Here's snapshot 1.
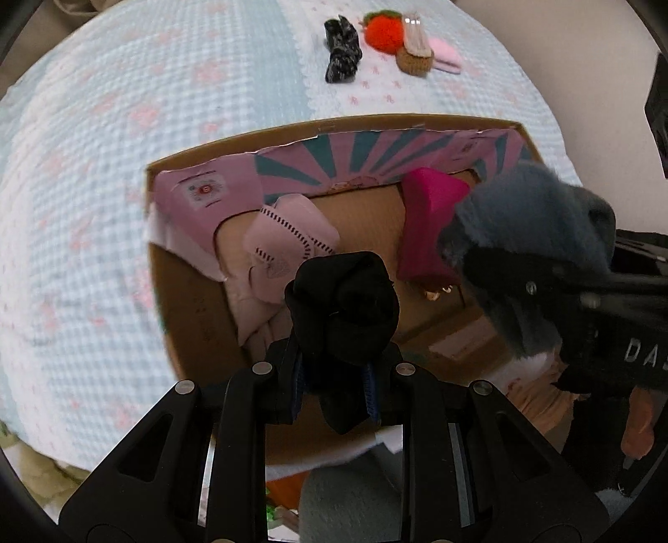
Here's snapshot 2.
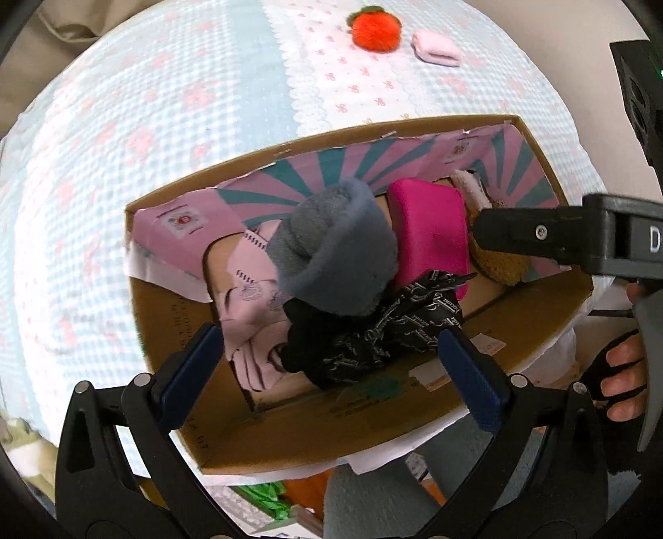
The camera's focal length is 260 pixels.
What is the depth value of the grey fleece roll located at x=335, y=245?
17 centimeters
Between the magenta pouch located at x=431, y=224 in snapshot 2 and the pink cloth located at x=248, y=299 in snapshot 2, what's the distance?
17 centimeters
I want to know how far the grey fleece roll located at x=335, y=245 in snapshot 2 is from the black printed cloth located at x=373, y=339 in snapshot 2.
8 centimeters
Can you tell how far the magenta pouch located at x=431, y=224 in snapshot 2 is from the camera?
19 centimeters
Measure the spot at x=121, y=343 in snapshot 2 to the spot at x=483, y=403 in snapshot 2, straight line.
31 centimeters
